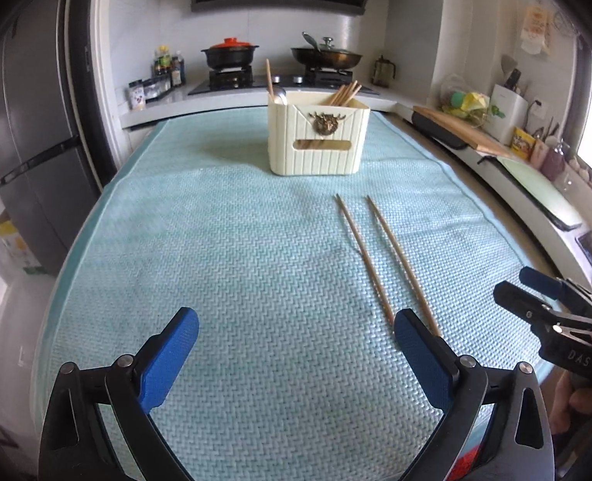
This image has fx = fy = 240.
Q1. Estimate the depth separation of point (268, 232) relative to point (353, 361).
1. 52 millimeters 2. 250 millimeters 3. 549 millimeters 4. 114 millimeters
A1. 4

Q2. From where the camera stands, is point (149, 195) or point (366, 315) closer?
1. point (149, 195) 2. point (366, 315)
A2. 2

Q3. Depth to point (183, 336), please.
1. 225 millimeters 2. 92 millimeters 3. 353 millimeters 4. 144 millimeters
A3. 2

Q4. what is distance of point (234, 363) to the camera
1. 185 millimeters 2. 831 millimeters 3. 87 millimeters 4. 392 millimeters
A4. 1

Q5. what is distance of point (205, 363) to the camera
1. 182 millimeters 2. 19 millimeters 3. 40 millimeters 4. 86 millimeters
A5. 1

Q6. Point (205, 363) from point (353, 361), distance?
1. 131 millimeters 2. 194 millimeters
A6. 1

